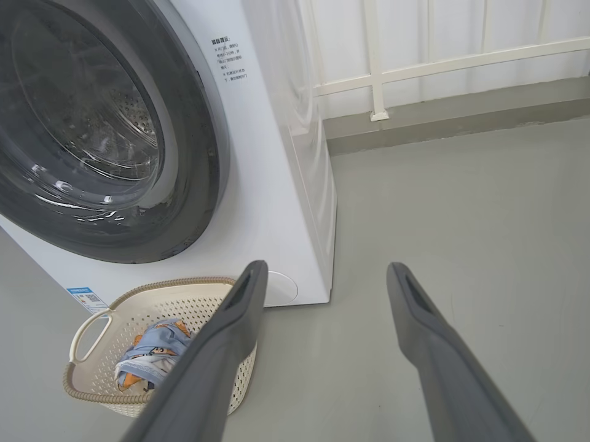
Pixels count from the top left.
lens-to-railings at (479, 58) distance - 1.009 metres
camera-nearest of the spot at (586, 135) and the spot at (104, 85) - the spot at (104, 85)
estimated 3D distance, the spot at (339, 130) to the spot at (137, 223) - 0.882 metres
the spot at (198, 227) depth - 0.464 metres
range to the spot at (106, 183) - 0.545 metres
